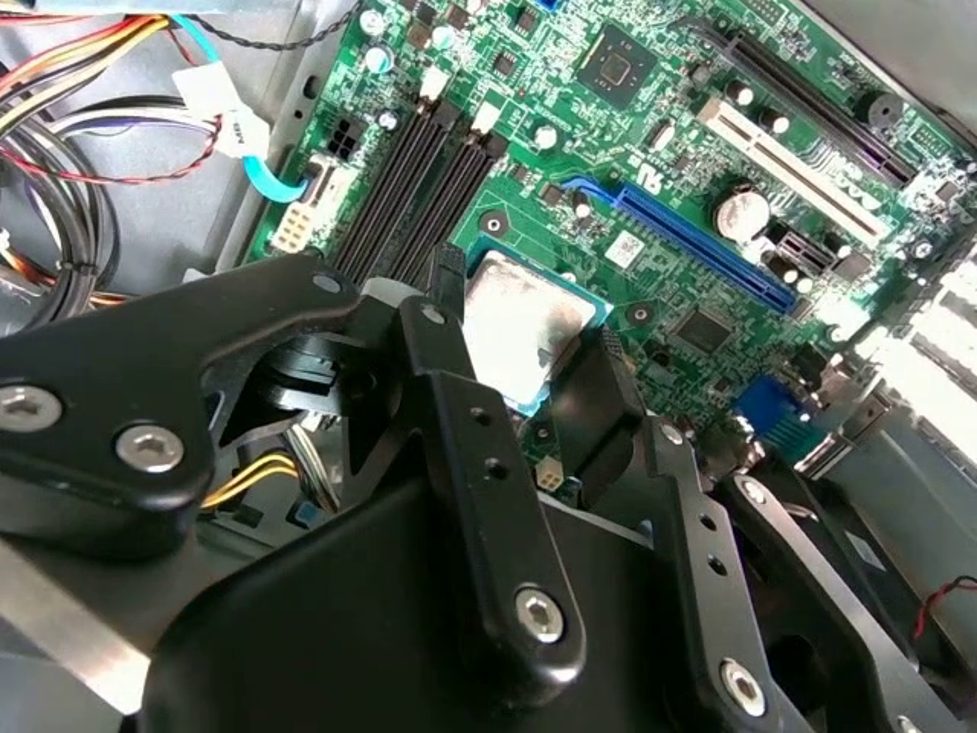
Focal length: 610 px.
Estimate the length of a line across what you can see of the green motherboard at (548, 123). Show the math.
Physical size ≈ 24.4 cm
Edges: (347, 27), (899, 291)
Size in the image = √((899 − 347)² + (291 − 27)²) = 612 px
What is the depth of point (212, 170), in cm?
24.8
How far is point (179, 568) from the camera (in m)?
0.064
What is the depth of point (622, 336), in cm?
26.6
